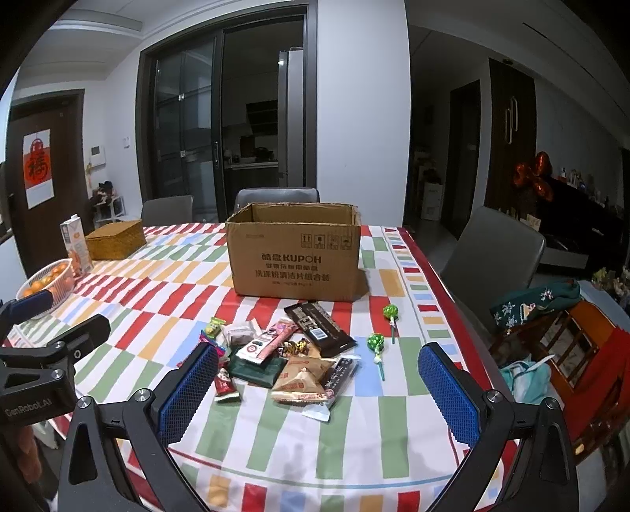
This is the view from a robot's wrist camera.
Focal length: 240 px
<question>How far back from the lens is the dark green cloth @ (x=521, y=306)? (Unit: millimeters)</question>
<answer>465</answer>
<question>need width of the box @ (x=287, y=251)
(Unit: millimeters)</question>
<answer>227</answer>
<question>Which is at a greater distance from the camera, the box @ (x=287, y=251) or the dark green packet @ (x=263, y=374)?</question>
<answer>box</answer>
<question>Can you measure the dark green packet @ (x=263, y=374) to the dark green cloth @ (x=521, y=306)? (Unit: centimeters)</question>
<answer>63.0</answer>
